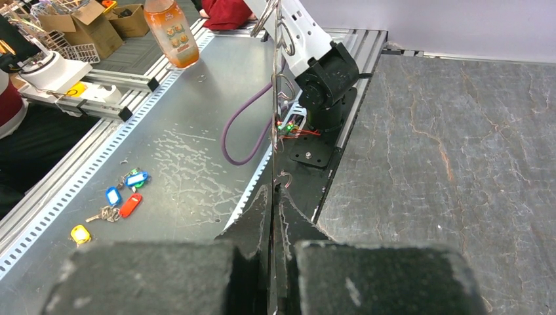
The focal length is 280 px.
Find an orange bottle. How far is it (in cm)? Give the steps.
Location: (164, 16)
Endpoints: (156, 38), (187, 23)
Apparent span = √((187 - 156)² + (38 - 23)²) = 34 px
Physical span ≈ 8.3 cm
Distance = focal length · physical span / apparent span = 280 · 8.3 / 34 = 68.4 cm
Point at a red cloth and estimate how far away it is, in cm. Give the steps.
Location: (232, 14)
Endpoints: (208, 15), (250, 15)
Apparent span = 250 - 208 = 42 px
Physical span ≈ 12.5 cm
Distance = focal length · physical span / apparent span = 280 · 12.5 / 42 = 83.3 cm
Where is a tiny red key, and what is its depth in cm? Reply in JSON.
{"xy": [132, 203], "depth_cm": 51.3}
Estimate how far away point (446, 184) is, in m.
0.415
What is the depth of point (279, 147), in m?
0.519
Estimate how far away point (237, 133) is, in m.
0.567
